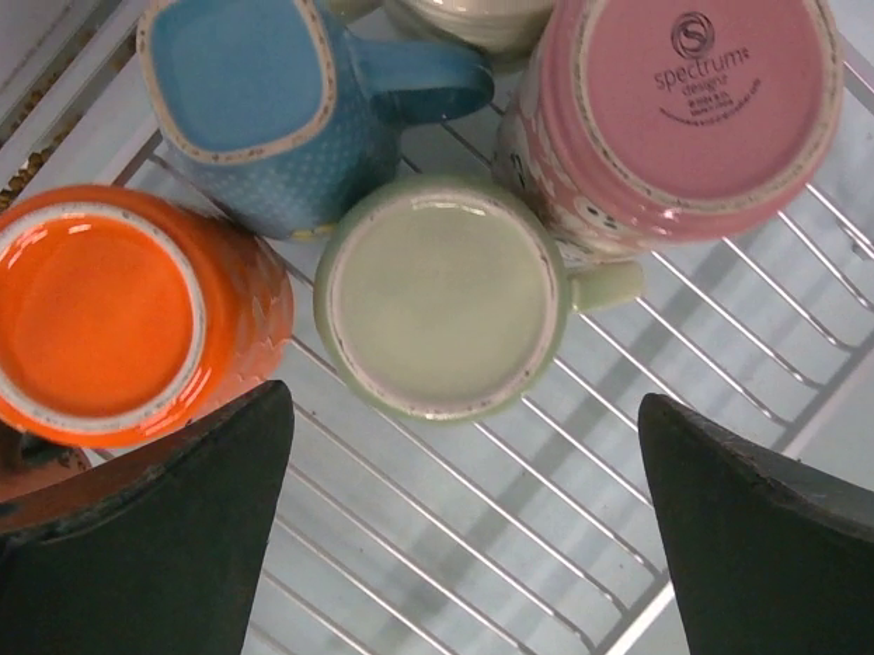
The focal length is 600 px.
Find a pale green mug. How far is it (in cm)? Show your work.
Pixel: (444, 302)
Edge pixels: (331, 238), (551, 359)
Size in the image = sqrt((551 - 331)^2 + (359 - 238)^2) = 251 px
True size: about 7.8 cm
Depth = focal length * true size / size in the image = 600 * 7.8 / 251 = 18.6 cm
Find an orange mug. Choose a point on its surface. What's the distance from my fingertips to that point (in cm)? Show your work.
Where the fingertips would meet: at (462, 411), depth: about 14.9 cm
Orange mug: at (103, 316), depth: about 18.3 cm
Forward = object depth - fingertip depth = 18.3 - 14.9 = 3.4 cm
Right of the fingertips: about -11.0 cm
Down from the fingertips: about -2.5 cm
Distance = sqrt(forward^2 + right^2 + down^2) = sqrt(3.4^2 + (-11.0)^2 + (-2.5)^2) = 11.8 cm
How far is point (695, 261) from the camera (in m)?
0.33
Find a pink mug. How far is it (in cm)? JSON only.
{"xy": [692, 112], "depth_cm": 16.2}
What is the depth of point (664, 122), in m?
0.16
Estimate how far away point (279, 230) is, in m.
0.22
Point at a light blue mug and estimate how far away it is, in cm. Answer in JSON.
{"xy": [257, 97], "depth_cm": 16.2}
